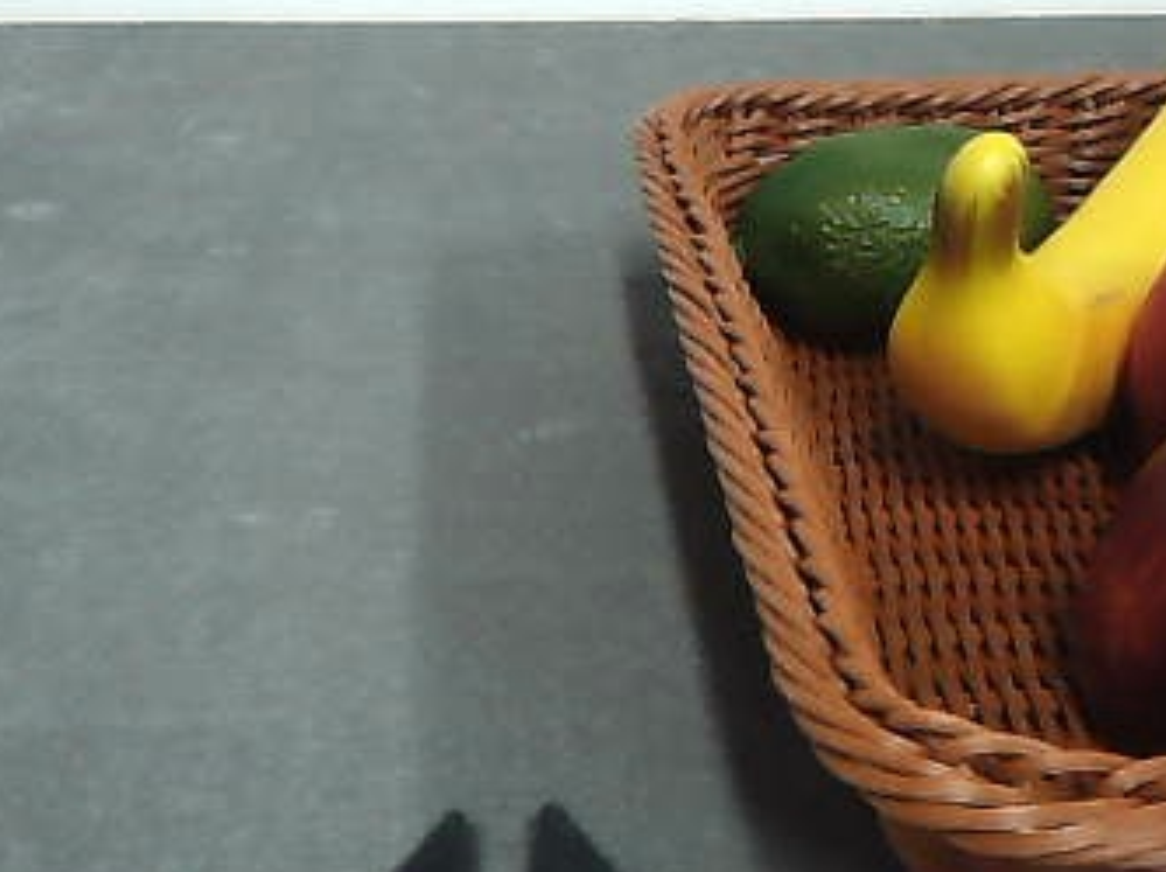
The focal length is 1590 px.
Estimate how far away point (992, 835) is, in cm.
21.4
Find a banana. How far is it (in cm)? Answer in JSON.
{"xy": [1006, 348], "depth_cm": 32.5}
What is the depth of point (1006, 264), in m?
0.31
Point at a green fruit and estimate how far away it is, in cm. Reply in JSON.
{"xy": [835, 229], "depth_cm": 40.0}
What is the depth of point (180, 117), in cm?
61.4
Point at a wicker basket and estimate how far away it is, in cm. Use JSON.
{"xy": [912, 562], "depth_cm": 34.3}
